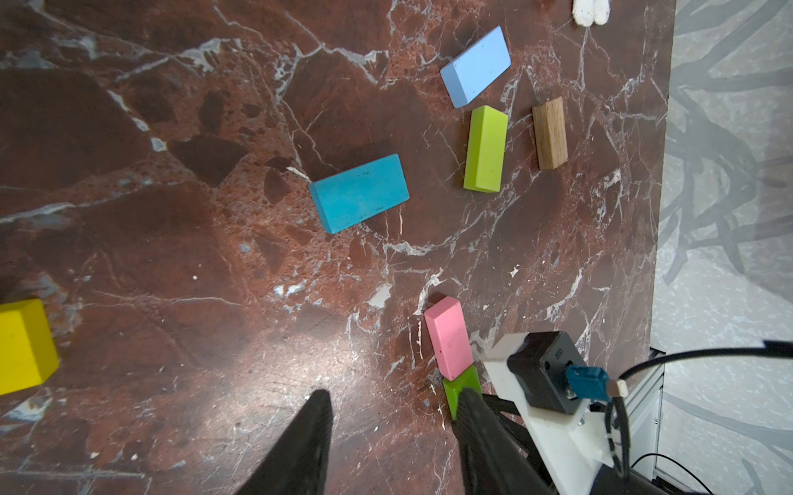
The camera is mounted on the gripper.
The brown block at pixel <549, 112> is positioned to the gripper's right.
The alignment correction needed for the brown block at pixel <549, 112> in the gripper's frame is 6 in right and 3 in up.
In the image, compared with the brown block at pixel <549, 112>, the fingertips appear lower.
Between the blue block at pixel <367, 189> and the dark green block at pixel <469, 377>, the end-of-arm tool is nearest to the blue block.
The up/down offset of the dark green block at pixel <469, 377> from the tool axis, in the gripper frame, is 5 in down.
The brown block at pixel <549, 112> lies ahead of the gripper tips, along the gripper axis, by 9 in.
